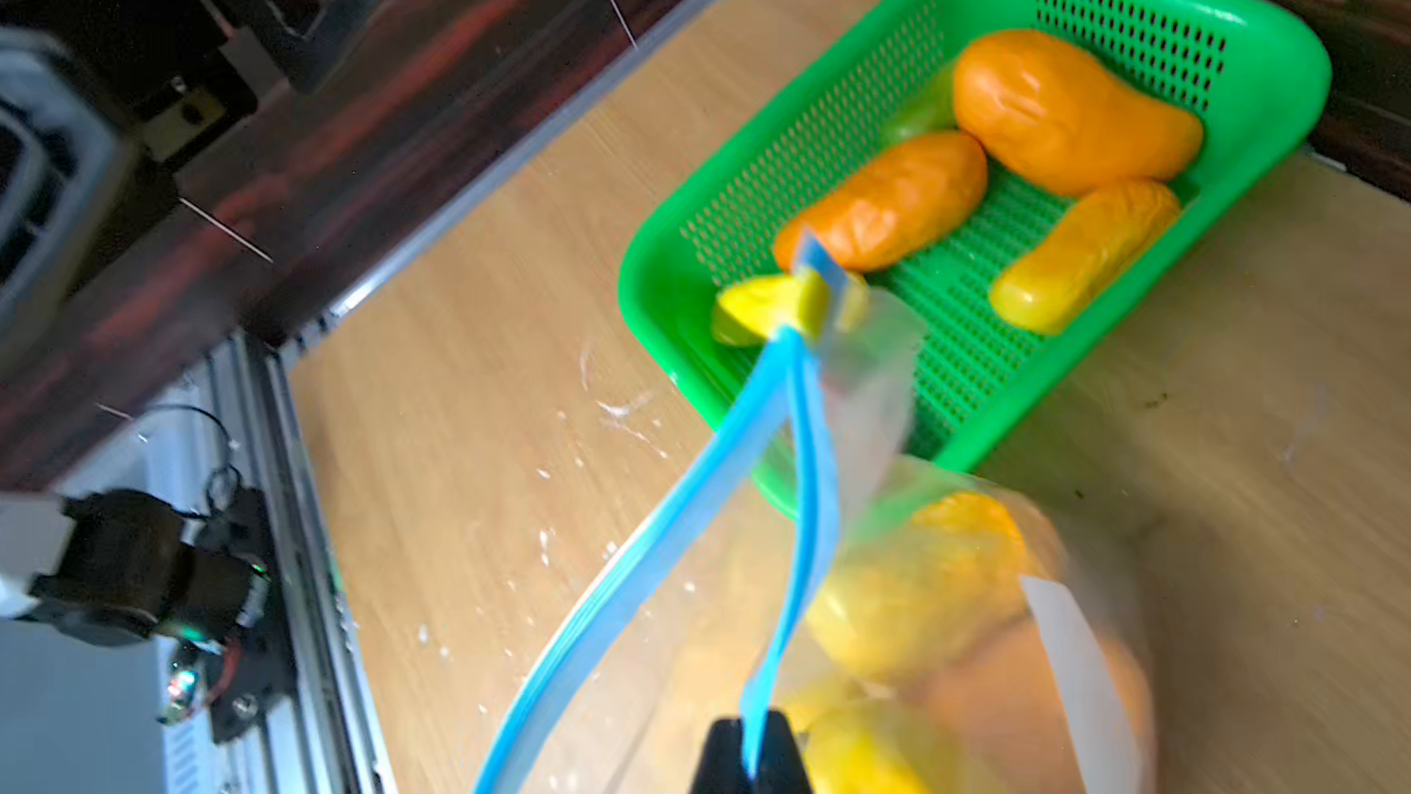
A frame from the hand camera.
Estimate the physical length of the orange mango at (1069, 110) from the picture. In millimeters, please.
146

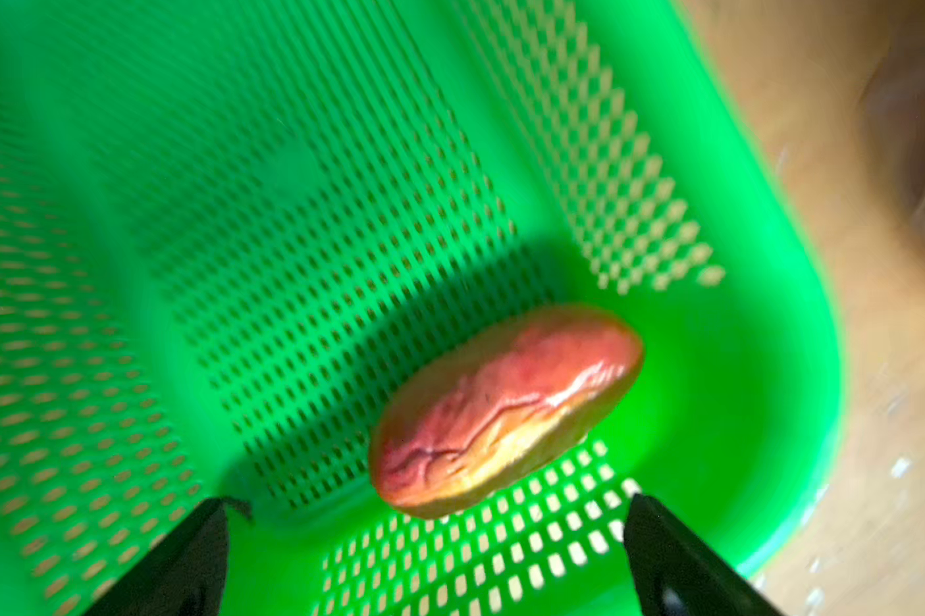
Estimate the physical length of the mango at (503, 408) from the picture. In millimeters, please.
117

